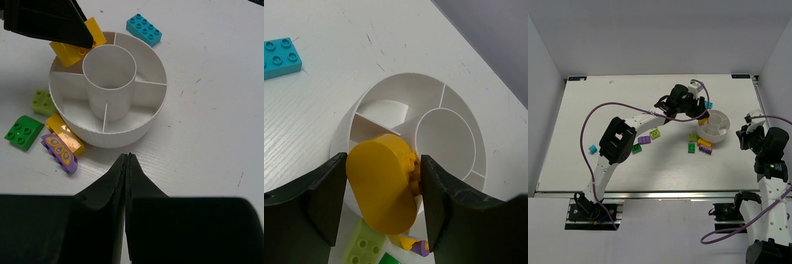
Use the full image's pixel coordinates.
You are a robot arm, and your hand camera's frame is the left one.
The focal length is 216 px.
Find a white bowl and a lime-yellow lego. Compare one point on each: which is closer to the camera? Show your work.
White bowl: at (120, 135), depth ≈ 25.8 cm
Lime-yellow lego: at (42, 101), depth ≈ 32.9 cm
Depths: 25.8 < 32.9
Closer to the camera: white bowl
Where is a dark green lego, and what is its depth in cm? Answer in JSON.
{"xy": [25, 132], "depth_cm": 31.0}
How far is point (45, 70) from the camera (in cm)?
36.8
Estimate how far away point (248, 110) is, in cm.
38.9
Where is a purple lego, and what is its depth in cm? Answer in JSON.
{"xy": [60, 151], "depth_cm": 29.6}
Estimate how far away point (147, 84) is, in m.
0.278
